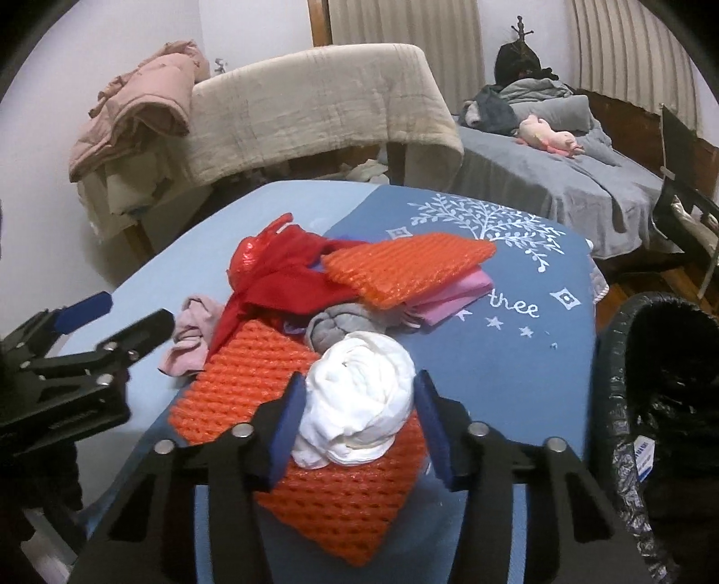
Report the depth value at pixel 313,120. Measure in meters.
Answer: 0.522m.
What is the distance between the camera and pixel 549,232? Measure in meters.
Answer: 0.279m.
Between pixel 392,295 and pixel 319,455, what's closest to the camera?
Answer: Pixel 319,455.
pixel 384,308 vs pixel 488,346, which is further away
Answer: Pixel 488,346.
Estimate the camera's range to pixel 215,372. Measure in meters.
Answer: 0.158m.
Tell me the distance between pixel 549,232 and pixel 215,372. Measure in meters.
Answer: 0.378m.
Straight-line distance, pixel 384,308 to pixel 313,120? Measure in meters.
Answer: 0.582m.
